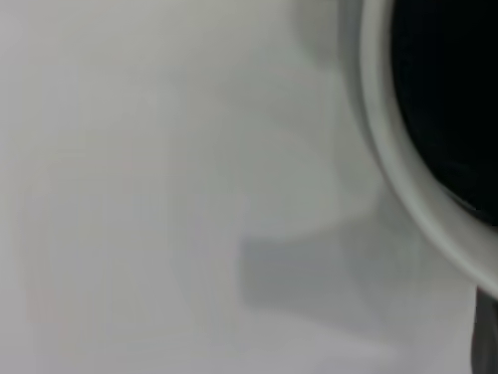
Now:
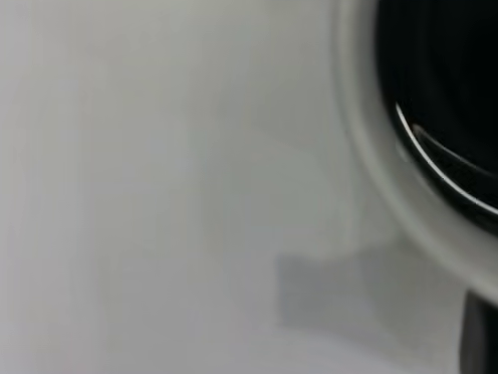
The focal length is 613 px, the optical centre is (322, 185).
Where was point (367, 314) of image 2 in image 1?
out of view
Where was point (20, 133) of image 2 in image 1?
out of view
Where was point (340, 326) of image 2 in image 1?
out of view
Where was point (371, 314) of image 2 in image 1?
out of view
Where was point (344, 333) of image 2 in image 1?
out of view
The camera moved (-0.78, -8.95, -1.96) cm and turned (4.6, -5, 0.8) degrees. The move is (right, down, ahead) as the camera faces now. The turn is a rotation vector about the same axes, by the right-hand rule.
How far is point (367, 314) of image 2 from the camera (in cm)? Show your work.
In image 1: out of view, so can't triangulate
Depth ≈ 19.2 cm
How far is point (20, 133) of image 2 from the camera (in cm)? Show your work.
In image 1: out of view, so can't triangulate
Depth ≈ 20.7 cm
